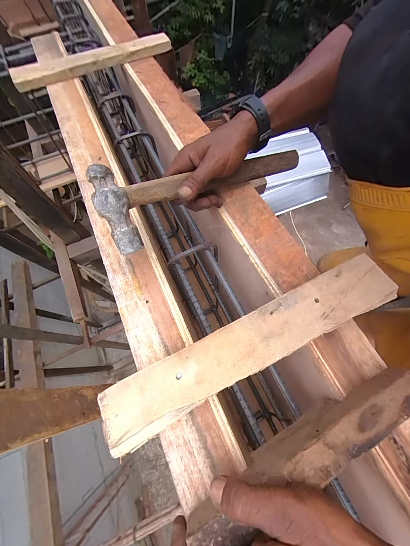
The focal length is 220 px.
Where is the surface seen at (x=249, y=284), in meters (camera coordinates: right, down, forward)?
(0.069, 0.018, 0.340)

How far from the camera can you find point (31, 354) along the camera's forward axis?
1577 millimetres

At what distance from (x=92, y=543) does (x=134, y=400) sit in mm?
2447

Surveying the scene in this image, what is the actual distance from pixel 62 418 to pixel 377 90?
52.4cm

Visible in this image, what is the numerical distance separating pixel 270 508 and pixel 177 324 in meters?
0.170

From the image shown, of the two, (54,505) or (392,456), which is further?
(54,505)

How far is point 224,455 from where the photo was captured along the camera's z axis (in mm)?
210

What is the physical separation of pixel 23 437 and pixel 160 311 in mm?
206

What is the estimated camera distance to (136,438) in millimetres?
204

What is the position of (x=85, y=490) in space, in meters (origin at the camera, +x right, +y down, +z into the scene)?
(-1.035, 1.878, 1.868)

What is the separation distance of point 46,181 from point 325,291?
105.5cm

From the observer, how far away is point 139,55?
1.575 ft

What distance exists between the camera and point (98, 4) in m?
0.631

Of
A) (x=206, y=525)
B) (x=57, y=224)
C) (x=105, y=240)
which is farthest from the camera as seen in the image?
(x=57, y=224)

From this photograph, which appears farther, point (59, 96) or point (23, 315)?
point (23, 315)

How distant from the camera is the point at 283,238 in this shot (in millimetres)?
299

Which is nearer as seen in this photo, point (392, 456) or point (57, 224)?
point (392, 456)

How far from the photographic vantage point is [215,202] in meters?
0.300

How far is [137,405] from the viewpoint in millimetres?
213

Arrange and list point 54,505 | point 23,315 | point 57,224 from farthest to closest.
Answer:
point 23,315 → point 54,505 → point 57,224

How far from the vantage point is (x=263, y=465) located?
0.636 feet

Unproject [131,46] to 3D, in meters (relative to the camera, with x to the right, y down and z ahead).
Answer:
(-0.163, -0.504, 0.481)

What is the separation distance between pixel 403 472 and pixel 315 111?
412 mm
